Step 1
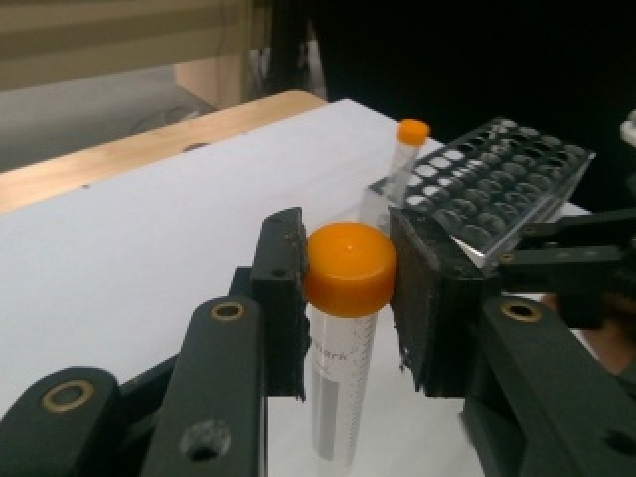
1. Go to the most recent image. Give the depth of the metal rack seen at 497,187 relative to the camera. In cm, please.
about 35.6 cm
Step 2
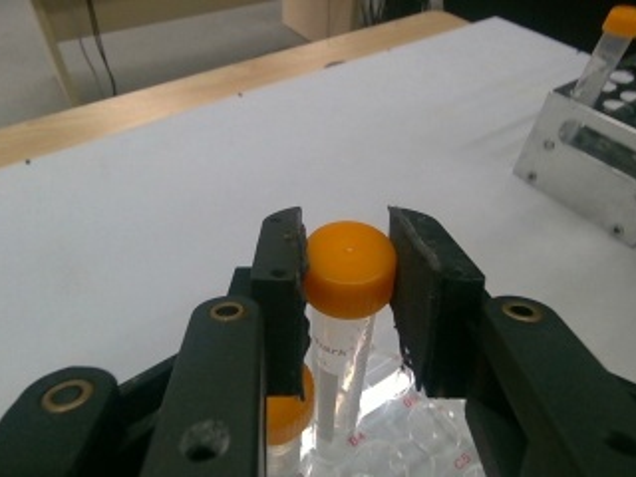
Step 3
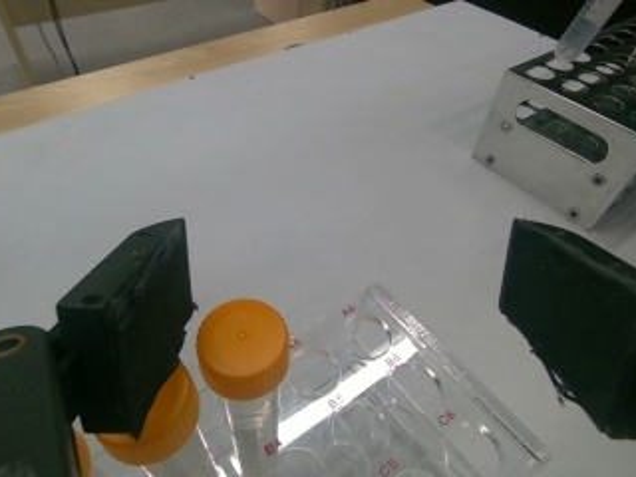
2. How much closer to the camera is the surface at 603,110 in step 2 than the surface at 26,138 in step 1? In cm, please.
141.8 cm
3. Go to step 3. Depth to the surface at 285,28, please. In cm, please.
about 54.0 cm
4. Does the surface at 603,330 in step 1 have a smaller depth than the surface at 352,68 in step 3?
yes
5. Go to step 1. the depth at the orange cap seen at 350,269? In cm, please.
about 9.6 cm
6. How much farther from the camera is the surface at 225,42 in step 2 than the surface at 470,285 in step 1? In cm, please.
203.8 cm
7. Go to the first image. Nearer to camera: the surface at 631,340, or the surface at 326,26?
the surface at 631,340
